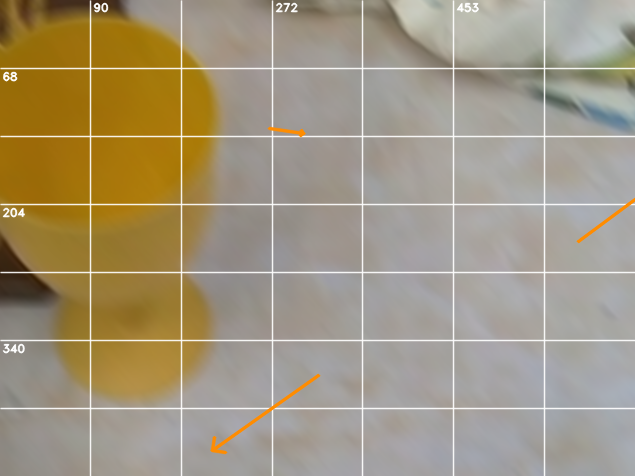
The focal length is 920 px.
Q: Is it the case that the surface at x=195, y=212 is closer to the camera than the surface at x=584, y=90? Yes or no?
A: Yes.
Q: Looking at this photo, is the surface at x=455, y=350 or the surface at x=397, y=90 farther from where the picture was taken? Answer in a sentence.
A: Looking at the surface at x=455, y=350 and the surface at x=397, y=90, the one further back is the surface at x=397, y=90.
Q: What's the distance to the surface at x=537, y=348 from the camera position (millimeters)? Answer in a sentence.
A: The range from the camera to the surface at x=537, y=348 is 455 millimetres.
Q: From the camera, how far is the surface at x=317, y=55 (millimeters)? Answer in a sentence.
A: The distance between the lens and the surface at x=317, y=55 is 531 millimetres.
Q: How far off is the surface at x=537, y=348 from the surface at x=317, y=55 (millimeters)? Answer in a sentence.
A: The surface at x=537, y=348 lies at a distance from the surface at x=317, y=55 of about 203 millimetres.
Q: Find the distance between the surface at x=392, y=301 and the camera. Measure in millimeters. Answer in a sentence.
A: The camera depth at the surface at x=392, y=301 is 460 millimetres.
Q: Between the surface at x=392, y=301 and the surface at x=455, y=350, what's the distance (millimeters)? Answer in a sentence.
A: In the real scene, the surface at x=392, y=301 and the surface at x=455, y=350 are separated by 39 millimetres, point to point.
